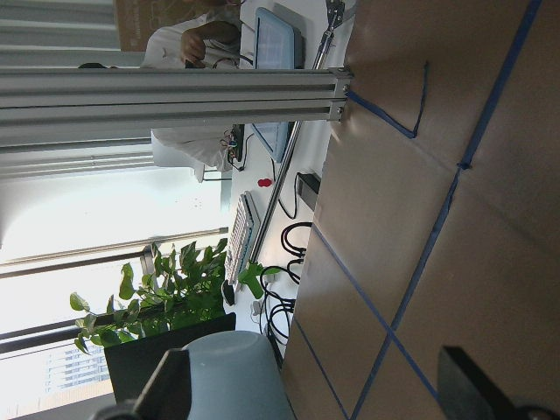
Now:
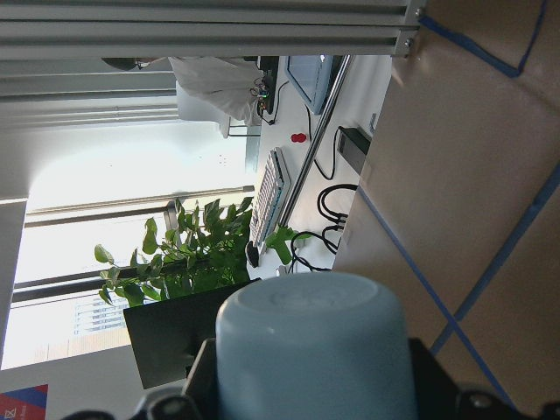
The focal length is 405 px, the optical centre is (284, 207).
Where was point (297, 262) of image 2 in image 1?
[269, 297]
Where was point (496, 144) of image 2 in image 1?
[405, 187]
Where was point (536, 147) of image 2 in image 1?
[430, 189]
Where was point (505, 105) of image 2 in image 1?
[408, 158]
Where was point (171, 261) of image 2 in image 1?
[148, 305]
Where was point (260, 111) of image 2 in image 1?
[230, 159]
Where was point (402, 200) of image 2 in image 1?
[346, 234]
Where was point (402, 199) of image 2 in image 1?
[346, 233]
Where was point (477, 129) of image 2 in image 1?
[392, 175]
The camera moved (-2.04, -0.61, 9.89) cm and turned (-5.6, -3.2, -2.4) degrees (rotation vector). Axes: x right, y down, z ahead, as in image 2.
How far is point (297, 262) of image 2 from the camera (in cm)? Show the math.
Same point in image 1: (269, 297)
Lens distortion: small
Without the rotation = (269, 297) rotated by (5.6, 3.2, 2.4) degrees = (289, 256)
Parallax in x = 289 - 297 = -8 px, too small to triangulate
Depth by eye ≈ 109.5 cm
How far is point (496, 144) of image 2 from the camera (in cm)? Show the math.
Same point in image 1: (405, 187)
Lens distortion: small
Without the rotation = (405, 187) rotated by (5.6, 3.2, 2.4) degrees = (433, 152)
Parallax in x = 433 - 496 = -63 px
Pixels from centre = 433 - 284 = 149 px
Depth = (focal length × move right - pixels from centre × move ahead) / parallax = (405 × (-2.04) - 149 × 9.89) / (-63) = (-826.2 - 1473.61) / (-63) = -2299.81 / (-63) = 36.5 cm
